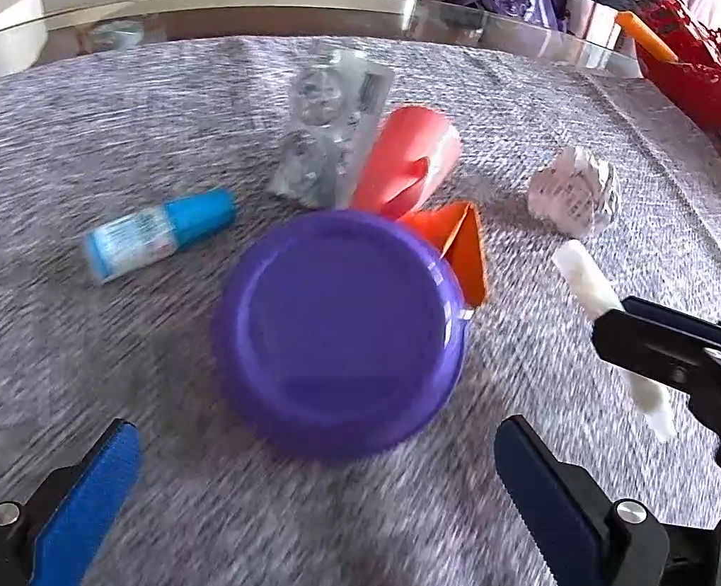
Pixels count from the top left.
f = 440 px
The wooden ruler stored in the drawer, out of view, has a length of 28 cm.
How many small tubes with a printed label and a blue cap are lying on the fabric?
One
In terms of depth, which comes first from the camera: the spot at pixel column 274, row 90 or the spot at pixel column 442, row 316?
the spot at pixel column 442, row 316
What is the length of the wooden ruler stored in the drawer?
The wooden ruler is 28 cm long.
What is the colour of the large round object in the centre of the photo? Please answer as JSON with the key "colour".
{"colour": "purple"}
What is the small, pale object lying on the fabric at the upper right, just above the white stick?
A crumpled ball of paper
